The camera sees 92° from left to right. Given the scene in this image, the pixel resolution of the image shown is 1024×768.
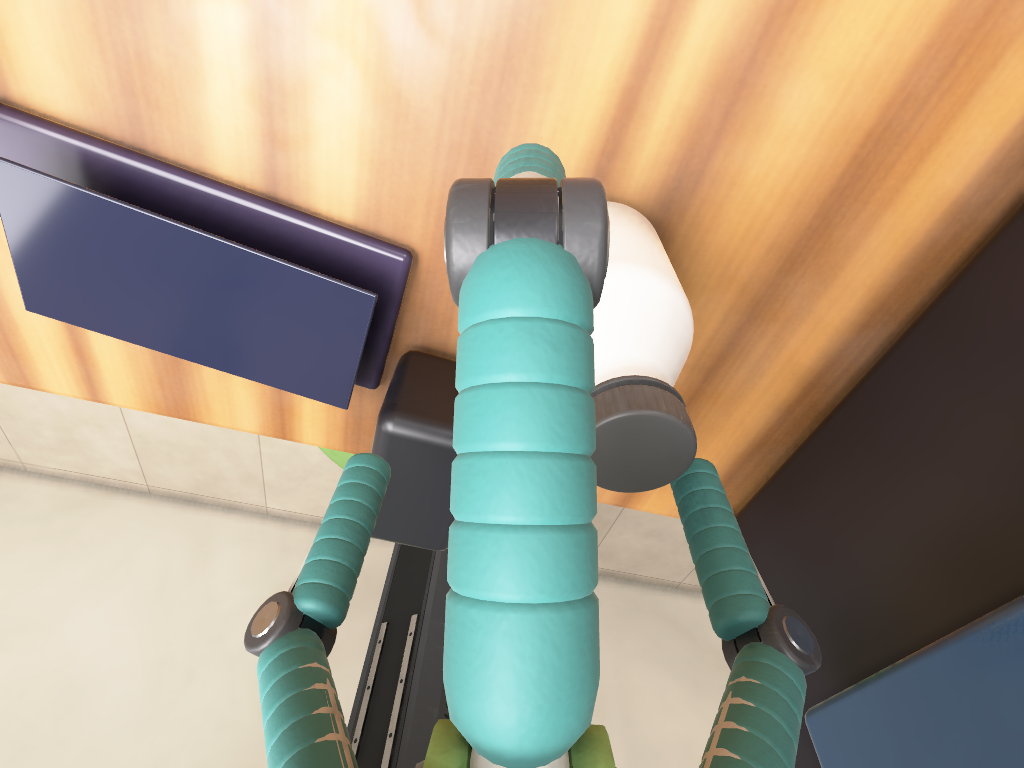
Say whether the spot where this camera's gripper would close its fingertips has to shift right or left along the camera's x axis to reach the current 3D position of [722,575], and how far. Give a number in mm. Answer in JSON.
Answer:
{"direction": "right", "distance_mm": 45}

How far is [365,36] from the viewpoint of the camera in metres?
0.160

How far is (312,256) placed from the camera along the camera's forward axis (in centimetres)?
20.2

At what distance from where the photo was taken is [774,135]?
6.82 inches

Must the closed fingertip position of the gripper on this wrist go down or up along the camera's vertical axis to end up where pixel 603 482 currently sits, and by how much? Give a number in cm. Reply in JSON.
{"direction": "down", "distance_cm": 2.2}

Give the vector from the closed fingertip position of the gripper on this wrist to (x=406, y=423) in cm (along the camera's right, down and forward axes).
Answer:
(-4.7, 1.2, 6.6)

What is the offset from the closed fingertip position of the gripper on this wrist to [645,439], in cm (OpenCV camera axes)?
(2.7, 0.9, -1.6)

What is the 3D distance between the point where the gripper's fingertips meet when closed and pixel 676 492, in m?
0.051

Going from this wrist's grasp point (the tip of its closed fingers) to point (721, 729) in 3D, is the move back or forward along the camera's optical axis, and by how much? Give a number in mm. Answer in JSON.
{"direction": "back", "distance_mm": 43}

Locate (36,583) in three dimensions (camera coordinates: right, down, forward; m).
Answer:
(-1.257, 0.527, 1.297)

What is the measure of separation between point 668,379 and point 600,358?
0.020m

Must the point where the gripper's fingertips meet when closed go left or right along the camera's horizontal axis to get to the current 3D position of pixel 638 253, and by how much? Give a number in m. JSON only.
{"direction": "right", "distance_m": 0.035}

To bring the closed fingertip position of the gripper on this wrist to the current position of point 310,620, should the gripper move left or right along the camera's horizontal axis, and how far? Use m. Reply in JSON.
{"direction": "left", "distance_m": 0.051}

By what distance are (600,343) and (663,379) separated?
0.76 inches

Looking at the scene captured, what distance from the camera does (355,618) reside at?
1429 millimetres

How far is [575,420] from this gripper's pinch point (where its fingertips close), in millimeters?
90

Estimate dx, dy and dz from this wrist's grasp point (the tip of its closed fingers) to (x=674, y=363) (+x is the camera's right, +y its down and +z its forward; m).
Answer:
(0.041, -0.010, 0.006)

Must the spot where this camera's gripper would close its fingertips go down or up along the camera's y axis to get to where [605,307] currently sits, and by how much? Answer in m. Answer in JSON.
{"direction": "up", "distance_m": 0.025}

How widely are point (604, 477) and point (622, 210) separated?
10.5 cm

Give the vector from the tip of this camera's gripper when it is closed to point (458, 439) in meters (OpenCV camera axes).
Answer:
(-0.009, 0.001, -0.088)
